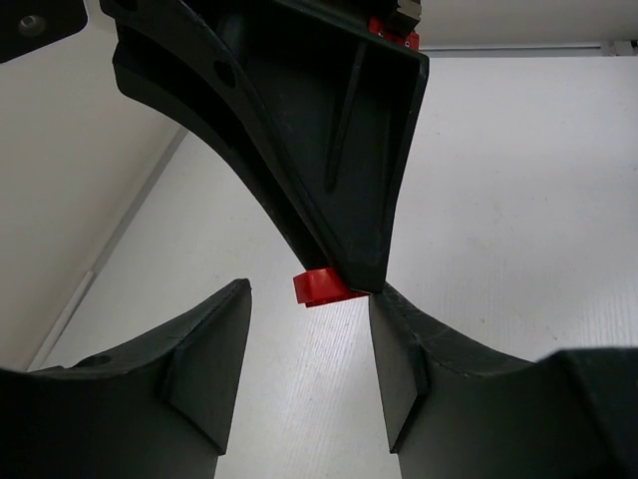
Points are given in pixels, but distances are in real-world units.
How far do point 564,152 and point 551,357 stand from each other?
53.1cm

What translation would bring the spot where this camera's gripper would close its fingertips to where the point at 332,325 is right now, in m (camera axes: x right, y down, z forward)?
(0.017, 0.066, 0.251)

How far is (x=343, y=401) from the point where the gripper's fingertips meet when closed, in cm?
24.5

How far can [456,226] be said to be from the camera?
44.1 centimetres

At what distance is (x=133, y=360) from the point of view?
0.073 metres

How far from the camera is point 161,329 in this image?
0.095 m

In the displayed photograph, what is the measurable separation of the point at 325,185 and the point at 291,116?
0.078 feet

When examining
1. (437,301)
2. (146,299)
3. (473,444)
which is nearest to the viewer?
(473,444)

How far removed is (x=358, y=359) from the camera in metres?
0.377

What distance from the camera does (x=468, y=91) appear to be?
0.565 m

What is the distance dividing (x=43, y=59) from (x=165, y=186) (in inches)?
7.89

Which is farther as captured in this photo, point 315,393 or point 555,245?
point 555,245

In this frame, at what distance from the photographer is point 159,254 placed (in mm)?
496

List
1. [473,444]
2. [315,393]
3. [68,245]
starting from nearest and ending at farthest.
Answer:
1. [473,444]
2. [315,393]
3. [68,245]

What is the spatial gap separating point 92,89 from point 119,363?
0.547m

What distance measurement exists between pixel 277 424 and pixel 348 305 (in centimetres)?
13.3

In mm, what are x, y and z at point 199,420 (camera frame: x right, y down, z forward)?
(-28, 40, 89)

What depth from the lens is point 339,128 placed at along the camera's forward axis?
123 mm

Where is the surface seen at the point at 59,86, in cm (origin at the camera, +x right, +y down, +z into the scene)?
(-31.1, -18.8, 45.6)

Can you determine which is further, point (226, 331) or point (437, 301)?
point (437, 301)

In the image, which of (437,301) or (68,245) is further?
(68,245)

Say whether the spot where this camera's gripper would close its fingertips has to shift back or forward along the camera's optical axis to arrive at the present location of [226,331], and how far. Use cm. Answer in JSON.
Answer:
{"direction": "back", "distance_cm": 3.6}

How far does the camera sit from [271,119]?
11.6 cm

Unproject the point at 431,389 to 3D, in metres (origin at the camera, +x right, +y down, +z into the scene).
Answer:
(0.017, 0.023, 0.061)

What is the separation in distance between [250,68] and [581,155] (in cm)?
48.5

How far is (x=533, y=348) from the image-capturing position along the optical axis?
354 mm

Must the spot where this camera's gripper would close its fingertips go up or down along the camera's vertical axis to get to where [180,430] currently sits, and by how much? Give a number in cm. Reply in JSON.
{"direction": "down", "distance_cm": 2.1}
